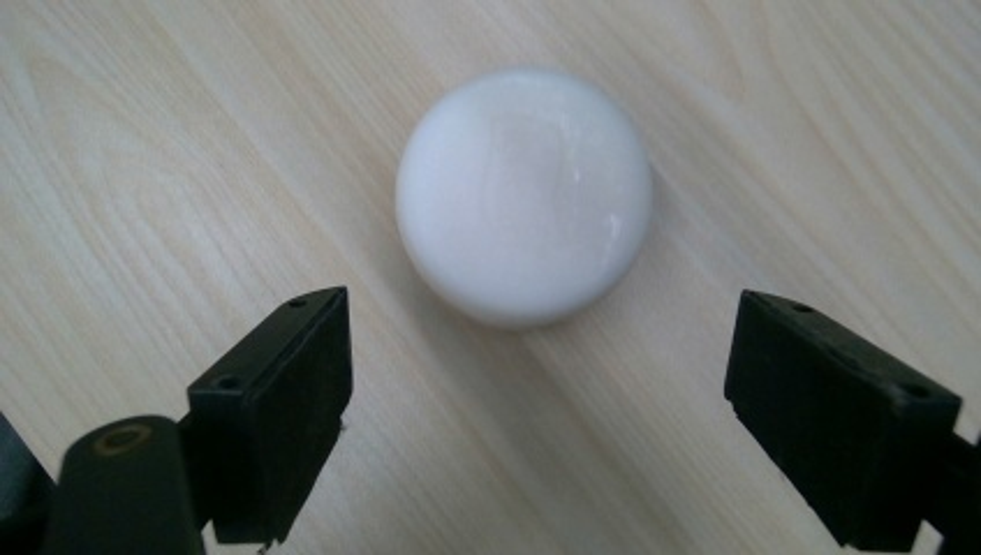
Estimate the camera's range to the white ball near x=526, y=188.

11.9 centimeters

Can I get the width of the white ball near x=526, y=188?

6.2 centimeters

